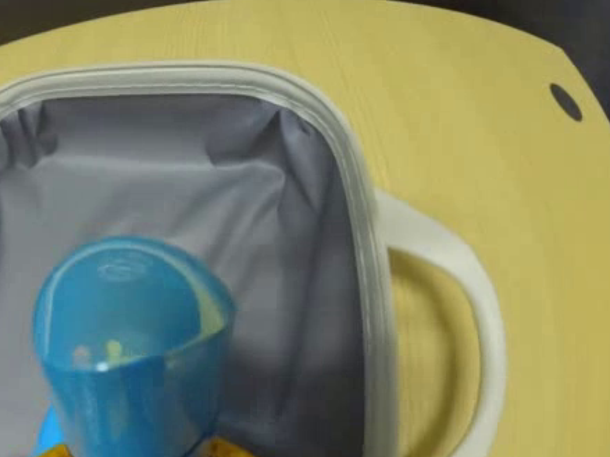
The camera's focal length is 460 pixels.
Q1. Let me know the depth of the spot at pixel 484,140. Roughly is fine.
A1. approximately 0.34 meters

Q2. Tell me the distance between the camera and the spot at pixel 450,71. Roughly is fine.
A2. approximately 0.39 meters

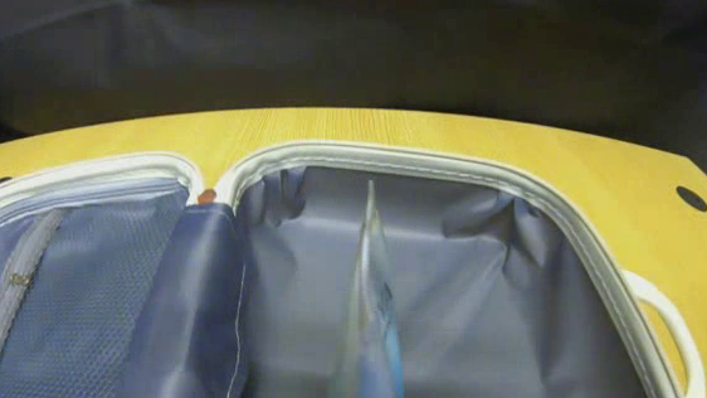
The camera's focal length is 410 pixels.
Q3. Let me know the depth of the spot at pixel 332,343. Roughly is fine.
A3. approximately 0.20 meters

Q4. Tell me the distance between the camera and the spot at pixel 567,377. Roughly is fine.
A4. approximately 0.17 meters

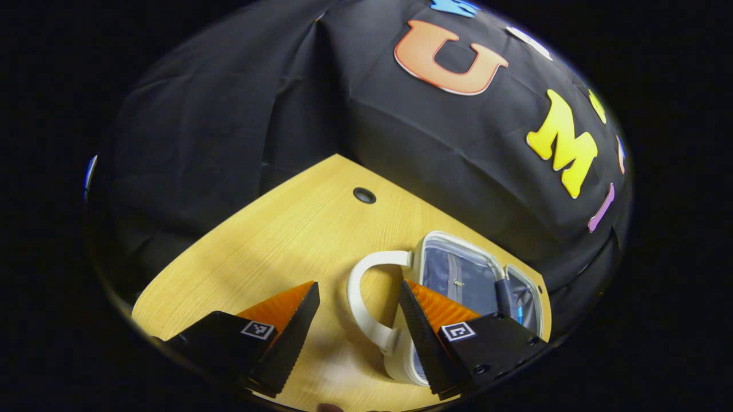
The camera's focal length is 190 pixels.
Q5. Let me know the depth of the spot at pixel 278,193. Roughly is fine.
A5. approximately 0.27 meters

Q6. Tell me the distance between the camera and the spot at pixel 406,269. Roughly is fine.
A6. approximately 0.22 meters

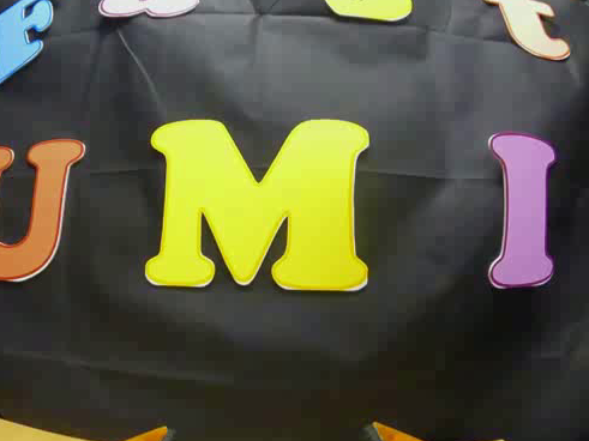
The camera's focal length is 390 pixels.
Q7. Let me know the depth of the spot at pixel 354,211. Roughly is fine.
A7. approximately 0.59 meters

Q8. Tell me the distance between the camera and the spot at pixel 451,314. Roughly is fine.
A8. approximately 0.57 meters

